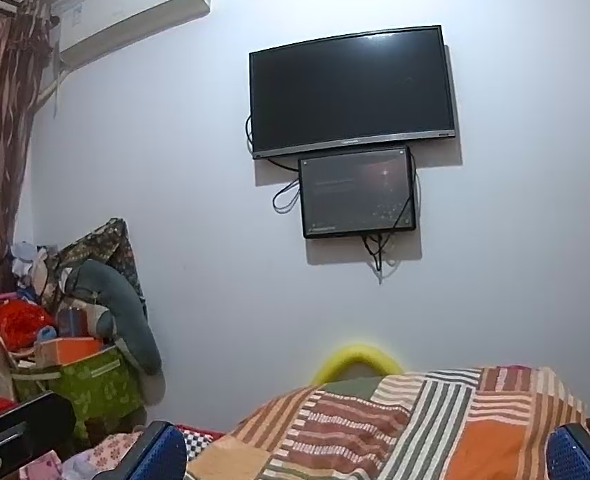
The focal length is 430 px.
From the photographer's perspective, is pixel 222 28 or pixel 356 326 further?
pixel 222 28

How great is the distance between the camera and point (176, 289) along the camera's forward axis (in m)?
1.755

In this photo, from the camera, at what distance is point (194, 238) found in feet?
5.661

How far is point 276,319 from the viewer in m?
1.626

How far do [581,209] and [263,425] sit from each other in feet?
4.247

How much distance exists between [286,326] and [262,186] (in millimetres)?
535

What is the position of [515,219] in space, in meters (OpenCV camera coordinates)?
(0.755, -0.091, 1.365)

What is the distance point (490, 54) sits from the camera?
4.531 ft

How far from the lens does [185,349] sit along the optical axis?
5.735 ft

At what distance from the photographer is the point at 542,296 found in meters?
1.332

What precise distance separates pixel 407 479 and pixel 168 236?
1.437 metres

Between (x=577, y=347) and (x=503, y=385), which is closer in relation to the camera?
(x=503, y=385)

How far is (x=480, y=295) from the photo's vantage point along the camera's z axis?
1401 mm

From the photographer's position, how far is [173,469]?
0.337ft

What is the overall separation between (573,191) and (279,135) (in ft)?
3.524

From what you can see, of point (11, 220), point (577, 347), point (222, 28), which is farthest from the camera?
point (11, 220)

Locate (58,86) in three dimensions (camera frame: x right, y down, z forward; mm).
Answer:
(-1298, -869, 1993)

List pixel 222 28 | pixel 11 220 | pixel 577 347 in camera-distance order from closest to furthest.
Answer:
1. pixel 577 347
2. pixel 222 28
3. pixel 11 220

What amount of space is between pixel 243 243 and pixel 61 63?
1.528 m

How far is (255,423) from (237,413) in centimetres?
103.8

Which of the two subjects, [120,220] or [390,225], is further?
[120,220]

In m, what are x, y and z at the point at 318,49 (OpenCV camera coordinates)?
(0.063, -0.713, 1.499)

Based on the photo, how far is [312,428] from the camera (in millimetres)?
702
